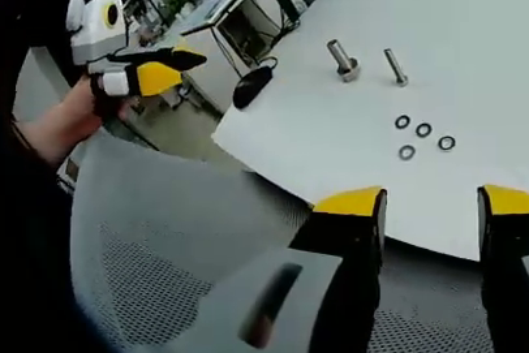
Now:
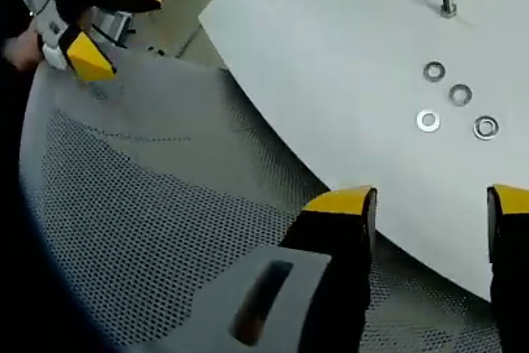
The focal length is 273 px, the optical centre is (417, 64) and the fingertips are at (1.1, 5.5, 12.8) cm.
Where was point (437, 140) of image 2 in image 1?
[415, 164]
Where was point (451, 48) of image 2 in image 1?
[410, 104]
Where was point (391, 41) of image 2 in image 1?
[368, 113]
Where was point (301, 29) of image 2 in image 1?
[301, 124]
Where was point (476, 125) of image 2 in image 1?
[439, 144]
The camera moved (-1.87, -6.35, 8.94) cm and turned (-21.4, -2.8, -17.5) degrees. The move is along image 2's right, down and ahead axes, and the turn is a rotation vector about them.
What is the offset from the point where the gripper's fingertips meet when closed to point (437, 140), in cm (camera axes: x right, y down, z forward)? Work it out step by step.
Same point in image 1: (415, 164)
Lens distortion: small
Corrected for the turn = (415, 164) rotated by (21.4, 2.8, 17.5) degrees = (415, 56)
Disparity in y = 56 - 140 = -84 px
Pixels from centre = 56 - 64 = -8 px
Depth = (focal length × move down - pixels from centre × move ahead) / disparity = (273 × (-6.35) - (-8) × 8.94) / (-84) = (-1733.55 - (-71.52)) / (-84) = -1662.03 / (-84) = 19.8 cm
Right of the camera = (x - centre x) × depth / focal length = (437 - 417) × 19.8 / 273 = 1.5 cm
Down from the camera = (y - centre y) × depth / focal length = (140 - 64) × 19.8 / 273 = 5.5 cm
From the fingertips = (right, down, depth) - fingertips = (1.5, 5.5, 19.8) - (1.1, 5.5, 12.8) = (0.4, 0.0, 7.0) cm
Between the fingers? no
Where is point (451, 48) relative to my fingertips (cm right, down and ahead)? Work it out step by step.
Same point in image 1: (410, 104)
Lens distortion: small
Corrected for the turn = (410, 104) rotated by (21.4, 2.8, 17.5) degrees = (427, 0)
Disparity in y = 0 - 48 = -48 px
Pixels from centre = 0 - 64 = -64 px
Depth = (focal length × move down - pixels from centre × move ahead) / disparity = (273 × (-6.35) - (-64) × 8.94) / (-48) = (-1733.55 - (-572.16)) / (-48) = -1161.39 / (-48) = 24.2 cm
Right of the camera = (x - centre x) × depth / focal length = (451 - 417) × 24.2 / 273 = 3.0 cm
Down from the camera = (y - centre y) × depth / focal length = (48 - 64) × 24.2 / 273 = -1.4 cm
From the fingertips = (right, down, depth) - fingertips = (3.0, -1.4, 24.2) - (1.1, 5.5, 12.8) = (1.9, -6.9, 11.4) cm
Between the fingers? no
